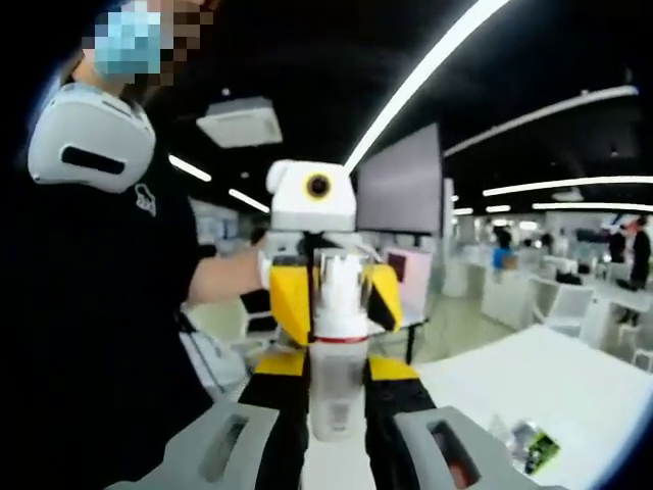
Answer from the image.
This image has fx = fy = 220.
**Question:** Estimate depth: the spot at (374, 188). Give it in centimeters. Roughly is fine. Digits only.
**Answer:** 93

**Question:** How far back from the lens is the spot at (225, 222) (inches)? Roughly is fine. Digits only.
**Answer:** 190

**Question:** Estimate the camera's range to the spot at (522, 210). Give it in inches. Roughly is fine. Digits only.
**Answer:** 145

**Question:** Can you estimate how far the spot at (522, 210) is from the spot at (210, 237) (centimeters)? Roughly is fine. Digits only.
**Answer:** 756

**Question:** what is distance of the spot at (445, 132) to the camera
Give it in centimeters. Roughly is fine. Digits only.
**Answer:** 276

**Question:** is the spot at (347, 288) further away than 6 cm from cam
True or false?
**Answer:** true

